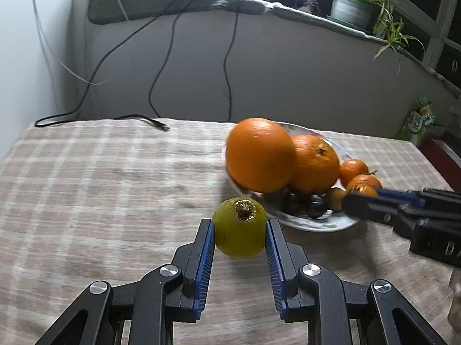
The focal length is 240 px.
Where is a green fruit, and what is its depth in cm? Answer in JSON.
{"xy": [239, 218], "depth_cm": 11.6}
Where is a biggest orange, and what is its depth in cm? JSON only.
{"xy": [260, 151], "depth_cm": 19.4}
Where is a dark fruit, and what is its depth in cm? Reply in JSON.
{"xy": [318, 207], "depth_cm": 22.2}
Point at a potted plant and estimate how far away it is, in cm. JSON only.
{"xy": [360, 5], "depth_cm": 53.7}
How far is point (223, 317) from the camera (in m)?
0.153
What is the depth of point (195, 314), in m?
0.068
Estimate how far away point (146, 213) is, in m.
0.216
